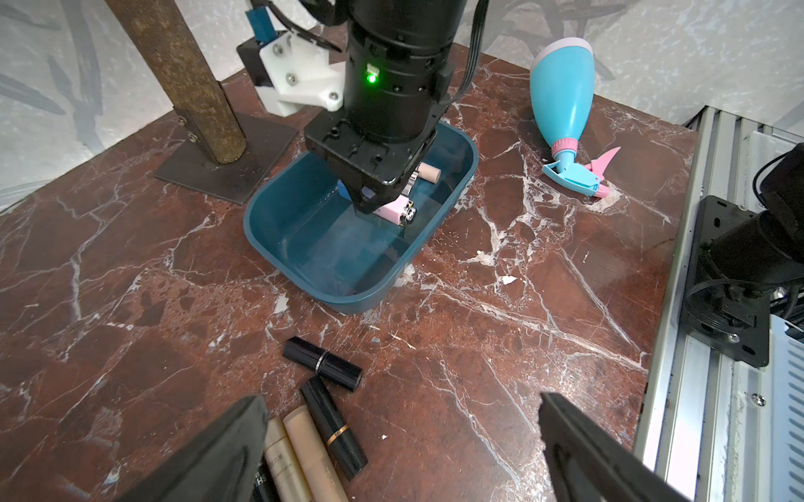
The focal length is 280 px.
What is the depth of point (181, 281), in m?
0.31
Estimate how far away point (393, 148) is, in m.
0.18
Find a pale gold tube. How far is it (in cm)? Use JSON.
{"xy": [283, 460], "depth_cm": 21.9}
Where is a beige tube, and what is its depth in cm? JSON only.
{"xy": [310, 457], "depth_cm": 22.1}
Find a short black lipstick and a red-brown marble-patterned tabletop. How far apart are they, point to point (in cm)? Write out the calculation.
Short black lipstick: pixel (322, 362), depth ≈ 25.4 cm
Red-brown marble-patterned tabletop: pixel (478, 348), depth ≈ 27.9 cm
Difference across the image ≈ 14.7 cm
Depth difference = 27.9 - 25.4 = 2.5 cm
Total distance = √(difference across the image² + depth difference²) = √(14.7² + 2.5²) = 14.9 cm
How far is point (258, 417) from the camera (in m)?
0.09
